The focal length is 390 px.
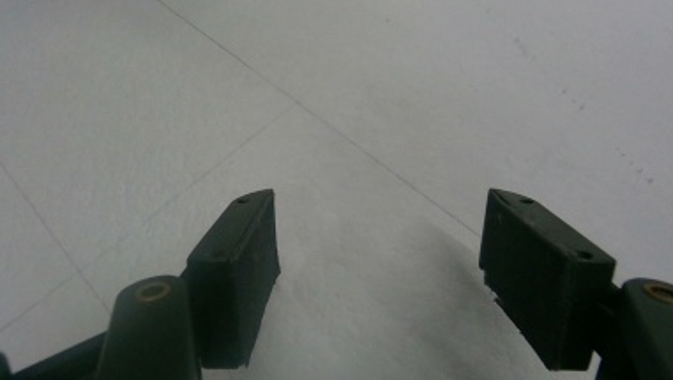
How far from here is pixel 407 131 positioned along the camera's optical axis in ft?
0.47

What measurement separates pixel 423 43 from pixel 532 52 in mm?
47

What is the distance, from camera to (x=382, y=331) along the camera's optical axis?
0.11m

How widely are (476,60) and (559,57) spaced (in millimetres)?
36

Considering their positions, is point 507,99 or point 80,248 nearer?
point 80,248

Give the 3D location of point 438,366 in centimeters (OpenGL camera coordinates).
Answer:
(2.8, -4.8, -10.3)

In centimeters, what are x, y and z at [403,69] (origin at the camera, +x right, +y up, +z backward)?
(2.8, 5.0, -16.0)

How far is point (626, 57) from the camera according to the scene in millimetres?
160

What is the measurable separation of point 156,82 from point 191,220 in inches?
2.69

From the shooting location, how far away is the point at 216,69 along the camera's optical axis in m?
0.16

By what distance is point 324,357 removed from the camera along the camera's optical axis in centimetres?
10.5

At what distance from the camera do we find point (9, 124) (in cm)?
15.1

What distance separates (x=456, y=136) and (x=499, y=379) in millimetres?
82

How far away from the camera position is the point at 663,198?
0.13 m

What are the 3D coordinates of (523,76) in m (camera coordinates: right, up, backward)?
(0.077, 0.046, -0.156)

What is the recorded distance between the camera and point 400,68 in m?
0.16

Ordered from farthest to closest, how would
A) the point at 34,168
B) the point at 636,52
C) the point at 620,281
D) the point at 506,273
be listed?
the point at 636,52, the point at 34,168, the point at 620,281, the point at 506,273

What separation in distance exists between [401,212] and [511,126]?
0.06 m

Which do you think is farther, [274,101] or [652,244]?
[274,101]

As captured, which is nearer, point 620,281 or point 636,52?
point 620,281

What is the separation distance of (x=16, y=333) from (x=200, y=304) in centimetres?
8.4

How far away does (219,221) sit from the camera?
0.08 m

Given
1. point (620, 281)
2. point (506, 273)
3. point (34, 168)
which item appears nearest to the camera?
point (506, 273)
